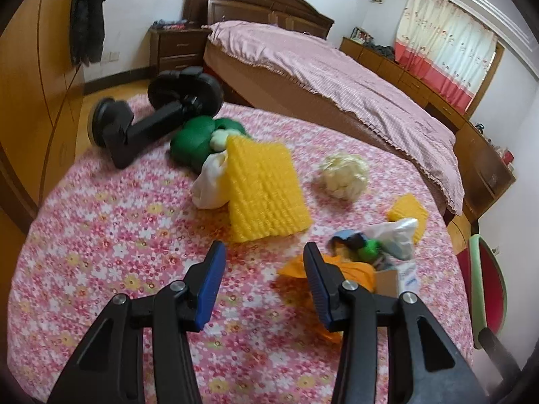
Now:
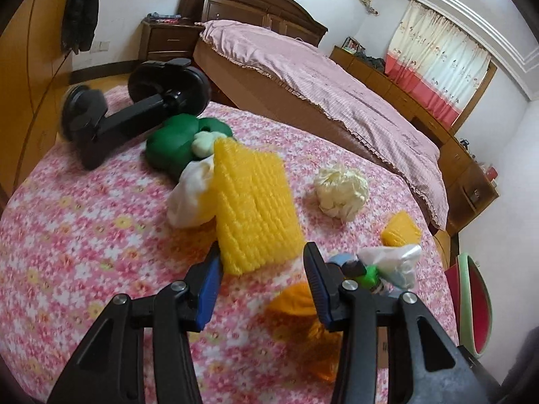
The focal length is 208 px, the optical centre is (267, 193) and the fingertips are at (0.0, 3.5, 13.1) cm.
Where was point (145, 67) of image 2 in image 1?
[162, 78]
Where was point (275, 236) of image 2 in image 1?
[280, 213]
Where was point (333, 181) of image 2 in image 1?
[336, 166]
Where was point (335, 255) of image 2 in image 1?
[341, 230]
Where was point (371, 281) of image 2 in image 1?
[372, 252]
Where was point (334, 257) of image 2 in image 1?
[339, 232]
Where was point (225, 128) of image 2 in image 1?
[239, 126]
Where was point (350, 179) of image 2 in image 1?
[350, 162]
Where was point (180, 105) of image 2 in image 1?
[197, 109]
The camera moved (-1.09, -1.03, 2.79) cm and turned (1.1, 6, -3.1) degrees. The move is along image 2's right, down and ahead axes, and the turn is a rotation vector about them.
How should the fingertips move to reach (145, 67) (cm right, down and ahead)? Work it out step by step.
Match in image 1: (162, 78)
Lens distortion: too large to triangulate
Depth: about 17.2 cm
Right of the camera: about -13.8 cm
Down from the camera: about -14.2 cm
Offset = (right, down, depth) - fingertips = (-13.8, -14.2, 17.2) - (0.0, 3.5, 13.1) = (-13.8, -17.7, 4.1) cm
Between the fingers? no
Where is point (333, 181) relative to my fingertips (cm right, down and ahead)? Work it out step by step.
Match in image 1: (336, 166)
Lens distortion: small
With the camera's turn undone = (336, 166) rotated by (-1.1, -6, 3.1) degrees = (314, 174)
Disparity in x = 314 - 333 = -19 px
Pixels from centre = 314 - 267 = 47 px
Depth = (focal length * move right - pixels from centre * move ahead) / disparity = (208 * (-1.09) - 47 * 2.79) / (-19) = (-226.72 - 131.13) / (-19) = -357.85 / (-19) = 18.8 cm
Right of the camera: about 6.2 cm
Down from the camera: about -1.1 cm
Offset = (right, down, depth) - fingertips = (6.2, -1.1, 18.8) - (0.0, 3.5, 13.1) = (6.2, -4.6, 5.7) cm
Between the fingers? no
